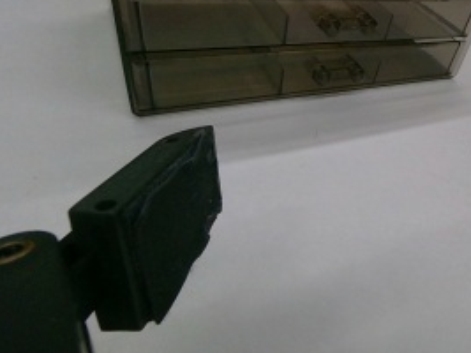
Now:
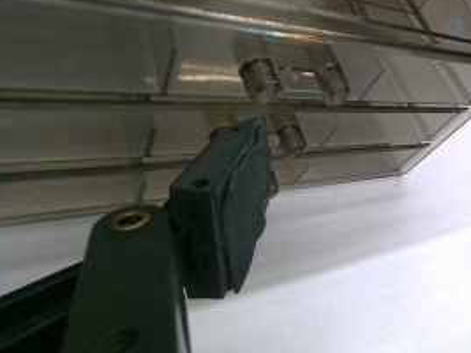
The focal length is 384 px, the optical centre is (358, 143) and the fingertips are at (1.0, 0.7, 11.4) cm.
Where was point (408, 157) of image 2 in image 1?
[452, 57]
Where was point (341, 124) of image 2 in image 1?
[395, 17]
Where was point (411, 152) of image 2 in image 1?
[454, 49]
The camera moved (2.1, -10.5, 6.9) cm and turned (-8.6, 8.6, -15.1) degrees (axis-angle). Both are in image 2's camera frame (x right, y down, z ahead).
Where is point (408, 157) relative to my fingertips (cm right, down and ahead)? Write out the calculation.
In image 1: (452, 57)
Lens distortion: small
With the camera's turn undone = (452, 57) rotated by (8.6, -8.6, 15.1) degrees = (423, 19)
Shift in y = 19 − 157 = -138 px
Pixels from centre = 19 − 143 = -124 px
Depth = (focal length × move down − pixels from centre × move ahead) ÷ shift = (384 × (-10.5) − (-124) × 6.9) ÷ (-138) = (-4032 − (-855.6)) ÷ (-138) = -3176.4 ÷ (-138) = 23.0 cm
Right of the camera = (x − centre x) × depth ÷ focal length = (408 − 358) × 23.0 ÷ 384 = 3.0 cm
Down from the camera = (y − centre y) × depth ÷ focal length = (157 − 143) × 23.0 ÷ 384 = 0.8 cm
From the fingertips = (right, down, depth) − fingertips = (3.0, 0.8, 23.0) − (1.0, 0.7, 11.4) = (2.0, 0.1, 11.6) cm
Between the fingers? no
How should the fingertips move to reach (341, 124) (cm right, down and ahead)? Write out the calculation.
In image 1: (395, 17)
Lens distortion: small
With the camera's turn undone = (395, 17) rotated by (8.6, -8.6, 15.1) degrees = (379, -41)
Shift in y = -41 − 124 = -165 px
Pixels from centre = -41 − 143 = -184 px
Depth = (focal length × move down − pixels from centre × move ahead) ÷ shift = (384 × (-10.5) − (-184) × 6.9) ÷ (-165) = (-4032 − (-1269.6)) ÷ (-165) = -2762.4 ÷ (-165) = 16.7 cm
Right of the camera = (x − centre x) × depth ÷ focal length = (341 − 358) × 16.7 ÷ 384 = -0.7 cm
Down from the camera = (y − centre y) × depth ÷ focal length = (124 − 143) × 16.7 ÷ 384 = -0.8 cm
From the fingertips = (right, down, depth) − fingertips = (-0.7, -0.8, 16.7) − (1.0, 0.7, 11.4) = (-1.7, -1.5, 5.3) cm
Between the fingers? no
